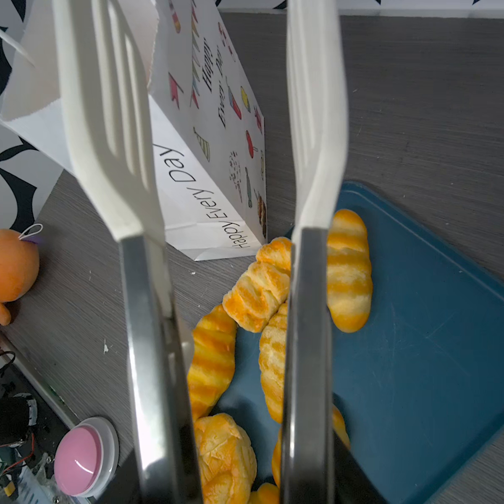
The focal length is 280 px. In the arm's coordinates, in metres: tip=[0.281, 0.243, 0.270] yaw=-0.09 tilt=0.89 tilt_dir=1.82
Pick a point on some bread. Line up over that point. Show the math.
Bread: pixel (349, 253)
Spot straight below the gripper: (236, 416)
Gap right in the image ≈ 0.043 m
Gap up in the image ≈ 0.120 m
Image right, in the arm's axes = (cos(yaw), sin(yaw)) = (cos(-0.09), sin(-0.09)) = (0.996, -0.090)
Image up, in the arm's axes = (-sin(yaw), cos(yaw)) = (0.090, 0.996)
Move = gap right × image right + gap up × image up = 0.043 × (0.996, -0.090) + 0.120 × (0.090, 0.996) = (0.054, 0.116) m
Target = tip + move = (0.281, 0.243) + (0.054, 0.116) = (0.335, 0.359) m
Distance to move = √(0.054² + 0.116²) = 0.128 m
Lined up already (within 0.02 m)? 0.128 ≥ 0.02, so no
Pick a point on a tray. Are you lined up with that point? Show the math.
Tray: pixel (455, 350)
Spot straight below the gripper: (236, 416)
Gap right in the image ≈ 0.128 m
Gap up in the image ≈ 0.027 m
Image right, in the arm's axes = (cos(yaw), sin(yaw)) = (cos(-0.09), sin(-0.09)) = (0.996, -0.090)
Image up, in the arm's axes = (-sin(yaw), cos(yaw)) = (0.090, 0.996)
Move = gap right × image right + gap up × image up = 0.128 × (0.996, -0.090) + 0.027 × (0.090, 0.996) = (0.130, 0.015) m
Target = tip + move = (0.281, 0.243) + (0.130, 0.015) = (0.411, 0.258) m
Distance to move = √(0.130² + 0.015²) = 0.131 m
Lined up (within 0.02 m)? 0.131 ≥ 0.02, so no
